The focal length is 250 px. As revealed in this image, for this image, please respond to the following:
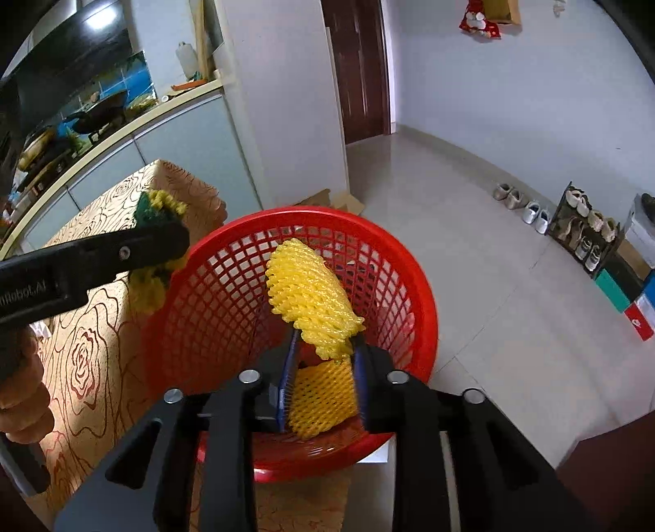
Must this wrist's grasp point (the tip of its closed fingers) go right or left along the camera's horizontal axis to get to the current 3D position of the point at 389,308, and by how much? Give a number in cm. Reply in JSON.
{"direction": "right", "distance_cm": 5.1}

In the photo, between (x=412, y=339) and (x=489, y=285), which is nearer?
(x=412, y=339)

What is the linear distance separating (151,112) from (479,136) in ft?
5.947

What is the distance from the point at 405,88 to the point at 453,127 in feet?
1.695

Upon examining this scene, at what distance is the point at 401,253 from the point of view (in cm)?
16.8

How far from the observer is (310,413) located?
7.72 inches

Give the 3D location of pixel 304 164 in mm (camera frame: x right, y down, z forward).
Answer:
(-74, -368, 834)

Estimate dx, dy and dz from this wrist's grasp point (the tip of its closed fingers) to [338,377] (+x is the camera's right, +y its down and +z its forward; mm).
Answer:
(11, 63, 88)

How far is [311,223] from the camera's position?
215 mm

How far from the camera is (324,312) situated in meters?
0.101

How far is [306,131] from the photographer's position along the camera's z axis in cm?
74.8

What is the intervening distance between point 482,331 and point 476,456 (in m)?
0.893

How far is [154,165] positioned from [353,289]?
46.8cm

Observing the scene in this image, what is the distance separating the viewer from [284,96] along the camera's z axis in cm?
62.6

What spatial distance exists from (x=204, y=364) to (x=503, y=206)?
1.542 meters

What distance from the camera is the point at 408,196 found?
129.3 cm

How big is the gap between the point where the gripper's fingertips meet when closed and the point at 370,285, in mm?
95

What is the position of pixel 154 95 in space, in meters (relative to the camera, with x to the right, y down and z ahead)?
(-0.923, -0.931, 0.872)

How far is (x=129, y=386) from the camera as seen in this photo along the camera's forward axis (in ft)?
0.403

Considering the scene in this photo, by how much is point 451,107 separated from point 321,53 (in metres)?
1.247

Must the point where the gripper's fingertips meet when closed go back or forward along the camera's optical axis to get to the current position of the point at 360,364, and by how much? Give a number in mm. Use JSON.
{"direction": "back", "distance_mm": 46}

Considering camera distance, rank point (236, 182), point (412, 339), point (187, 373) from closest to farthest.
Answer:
point (412, 339)
point (187, 373)
point (236, 182)

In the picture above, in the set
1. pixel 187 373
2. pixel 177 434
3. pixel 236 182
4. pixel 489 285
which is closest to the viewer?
pixel 177 434

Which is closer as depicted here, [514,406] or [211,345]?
[211,345]

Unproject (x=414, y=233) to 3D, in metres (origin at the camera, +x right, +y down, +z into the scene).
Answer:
(0.407, -0.163, 1.103)

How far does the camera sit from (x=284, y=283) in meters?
0.123

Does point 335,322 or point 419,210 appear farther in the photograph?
point 419,210
